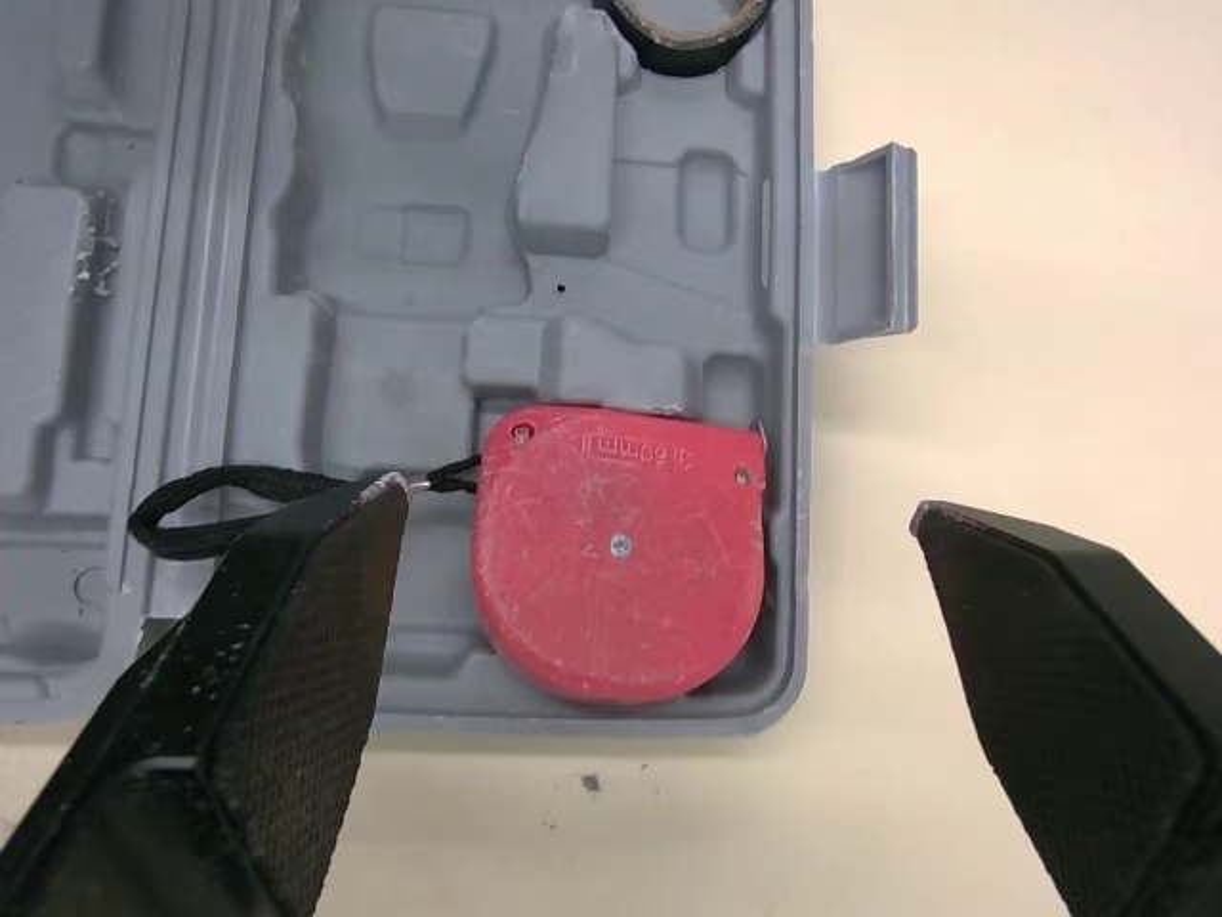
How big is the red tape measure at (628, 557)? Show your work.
True size ≈ 5.8 cm
Opposite edges: (474, 548), (765, 566)
Size in pixels = sqrt((765 - 474)^2 + (566 - 548)^2) = 292 px
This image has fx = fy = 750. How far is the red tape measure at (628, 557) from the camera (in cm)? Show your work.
Depth = focal length * true size / size in pixels = 750 * 5.8 / 292 = 14.9 cm
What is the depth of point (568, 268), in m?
0.164
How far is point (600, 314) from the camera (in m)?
0.164
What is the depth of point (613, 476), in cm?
14.9
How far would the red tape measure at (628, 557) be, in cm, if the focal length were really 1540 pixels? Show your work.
Depth = focal length * true size / size in pixels = 1540 * 5.8 / 292 = 30.6 cm
